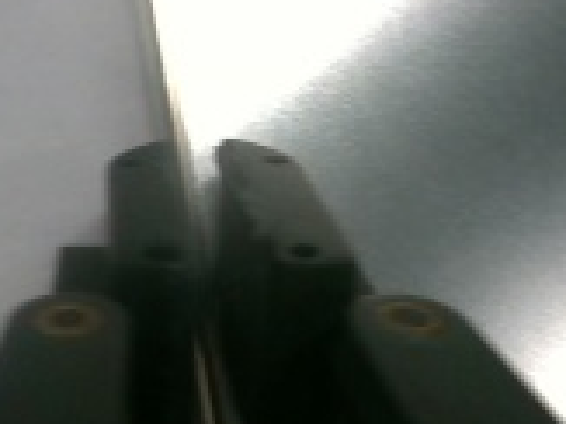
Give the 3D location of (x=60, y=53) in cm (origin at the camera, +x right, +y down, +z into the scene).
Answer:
(-3.2, -2.3, 10.8)

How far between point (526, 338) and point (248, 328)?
5.5 cm

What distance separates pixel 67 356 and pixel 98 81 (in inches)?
2.01

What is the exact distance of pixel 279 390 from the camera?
0.281 feet

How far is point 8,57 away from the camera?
0.10 m

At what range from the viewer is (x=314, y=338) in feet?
0.28

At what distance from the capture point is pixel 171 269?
8.2 cm

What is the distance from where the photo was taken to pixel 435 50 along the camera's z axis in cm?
12.4

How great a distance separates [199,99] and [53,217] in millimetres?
28

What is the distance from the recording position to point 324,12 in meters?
0.12

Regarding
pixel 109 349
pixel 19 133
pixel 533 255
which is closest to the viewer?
pixel 109 349

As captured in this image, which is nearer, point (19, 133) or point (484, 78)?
point (19, 133)

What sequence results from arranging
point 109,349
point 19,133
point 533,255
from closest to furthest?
point 109,349 < point 19,133 < point 533,255

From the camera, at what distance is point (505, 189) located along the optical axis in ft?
0.41

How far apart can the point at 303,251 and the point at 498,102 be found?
0.181 feet

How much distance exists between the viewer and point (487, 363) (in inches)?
2.99

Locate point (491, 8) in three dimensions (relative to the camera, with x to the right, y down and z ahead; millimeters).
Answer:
(31, -31, 128)

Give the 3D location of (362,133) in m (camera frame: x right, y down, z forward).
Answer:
(0.011, -0.012, 0.119)

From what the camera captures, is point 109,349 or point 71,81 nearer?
point 109,349

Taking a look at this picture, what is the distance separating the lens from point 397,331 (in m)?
0.08
